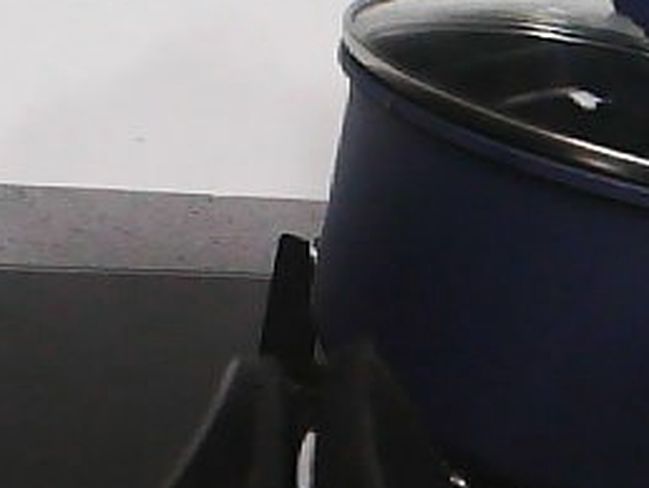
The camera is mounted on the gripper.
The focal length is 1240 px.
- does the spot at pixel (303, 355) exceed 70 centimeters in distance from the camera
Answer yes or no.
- No.
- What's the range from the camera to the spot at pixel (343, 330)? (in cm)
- Around 33 centimeters.
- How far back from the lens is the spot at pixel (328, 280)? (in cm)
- Around 34 centimeters.
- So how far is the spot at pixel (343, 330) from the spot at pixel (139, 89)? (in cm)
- Around 27 centimeters.
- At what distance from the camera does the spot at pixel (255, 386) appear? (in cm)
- Around 10 centimeters.
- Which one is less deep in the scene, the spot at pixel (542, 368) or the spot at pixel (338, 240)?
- The spot at pixel (542, 368).
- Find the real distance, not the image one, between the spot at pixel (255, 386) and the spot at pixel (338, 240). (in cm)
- Around 23 centimeters.
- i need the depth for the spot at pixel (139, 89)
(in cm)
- Around 57 centimeters.
